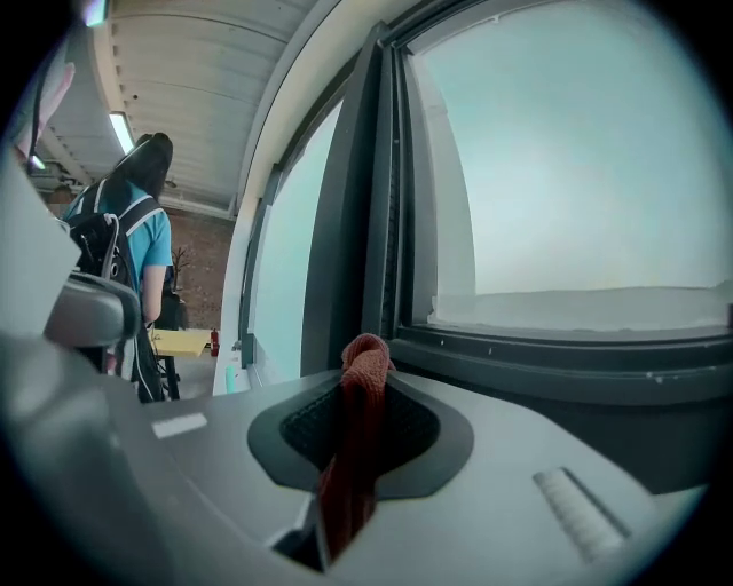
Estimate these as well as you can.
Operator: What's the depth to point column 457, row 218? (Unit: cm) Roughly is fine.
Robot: 19 cm
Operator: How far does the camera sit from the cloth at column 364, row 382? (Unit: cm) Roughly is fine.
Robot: 8 cm
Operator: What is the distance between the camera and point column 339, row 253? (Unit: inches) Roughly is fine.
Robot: 7 in
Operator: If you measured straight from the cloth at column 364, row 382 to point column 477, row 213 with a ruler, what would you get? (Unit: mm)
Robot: 214 mm
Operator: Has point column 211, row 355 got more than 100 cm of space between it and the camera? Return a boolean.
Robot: true
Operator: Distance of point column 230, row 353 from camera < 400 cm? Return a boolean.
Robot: true
